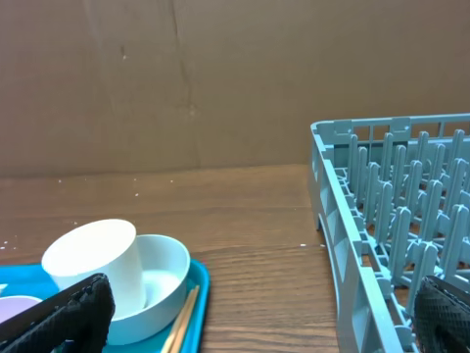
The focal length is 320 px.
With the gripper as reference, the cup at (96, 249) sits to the left.
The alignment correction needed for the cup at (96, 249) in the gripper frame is 145 mm left and 101 mm down.
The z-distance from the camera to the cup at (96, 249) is 273 mm.
